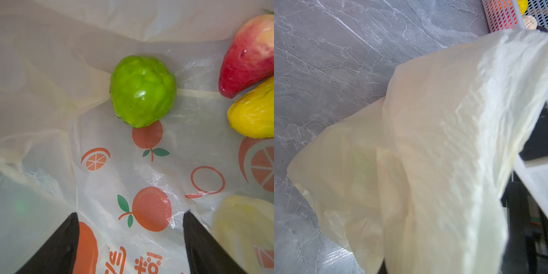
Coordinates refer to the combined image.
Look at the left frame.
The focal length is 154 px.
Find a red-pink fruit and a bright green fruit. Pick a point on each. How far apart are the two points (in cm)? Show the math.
Red-pink fruit: pixel (258, 54), depth ≈ 13.2 cm
Bright green fruit: pixel (143, 91), depth ≈ 16.0 cm
Difference across the image ≈ 9.9 cm
Depth difference = 16.0 − 13.2 = 2.8 cm
Distance = √(difference across the image² + depth difference²) = √(9.9² + 2.8²) = 10.3 cm
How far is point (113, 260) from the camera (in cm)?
19.6
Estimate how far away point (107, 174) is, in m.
0.234
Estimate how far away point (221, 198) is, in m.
0.173
